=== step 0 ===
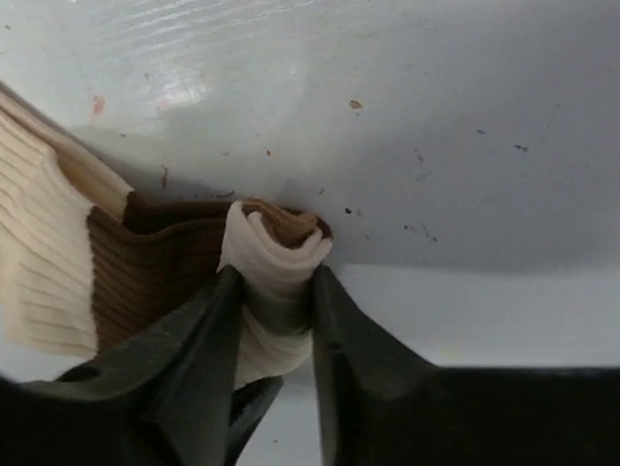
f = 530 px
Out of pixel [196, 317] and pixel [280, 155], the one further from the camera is pixel [280, 155].
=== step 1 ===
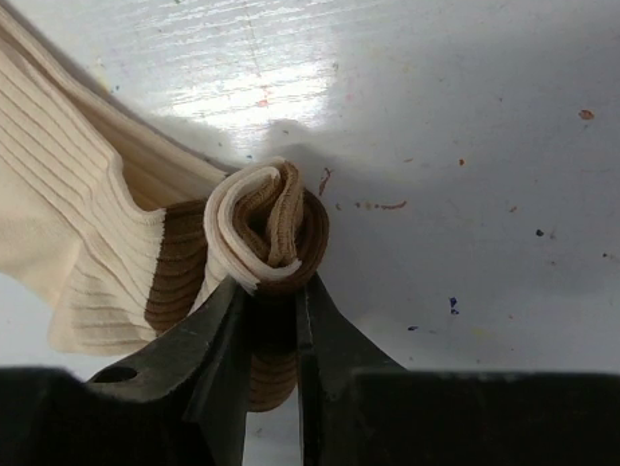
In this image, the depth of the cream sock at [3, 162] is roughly 16.1 centimetres.
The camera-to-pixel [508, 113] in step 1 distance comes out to 11.7 centimetres.
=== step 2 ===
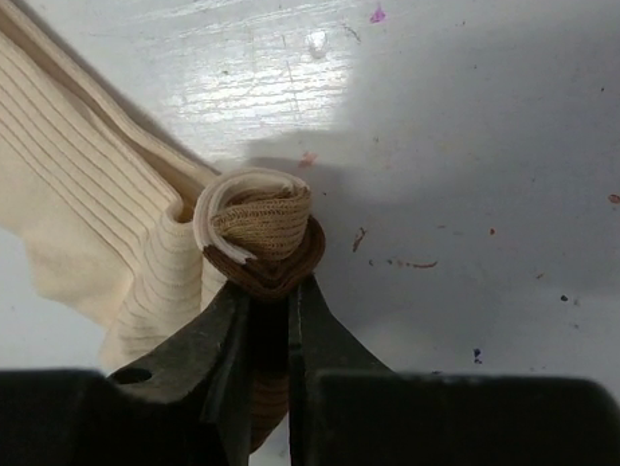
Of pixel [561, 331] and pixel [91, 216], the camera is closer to pixel [561, 331].
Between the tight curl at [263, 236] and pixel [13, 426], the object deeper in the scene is the tight curl at [263, 236].
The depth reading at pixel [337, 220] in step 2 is 14.6 centimetres.
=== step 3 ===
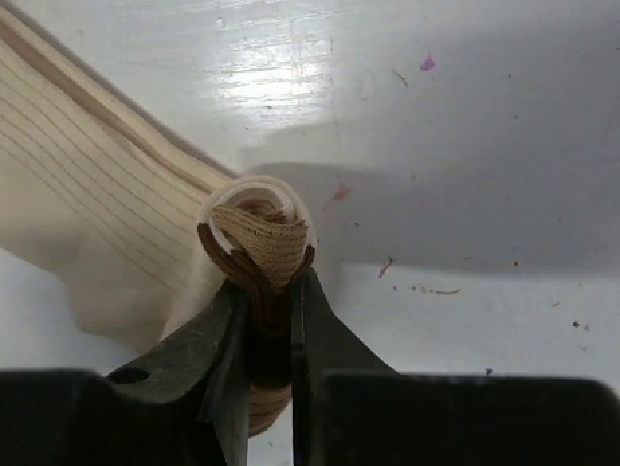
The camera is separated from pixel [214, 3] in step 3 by 12.0 centimetres.
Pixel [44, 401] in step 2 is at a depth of 3.3 centimetres.
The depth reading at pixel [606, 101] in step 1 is 11.0 centimetres.
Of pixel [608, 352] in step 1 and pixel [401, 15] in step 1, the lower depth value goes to pixel [401, 15] in step 1.
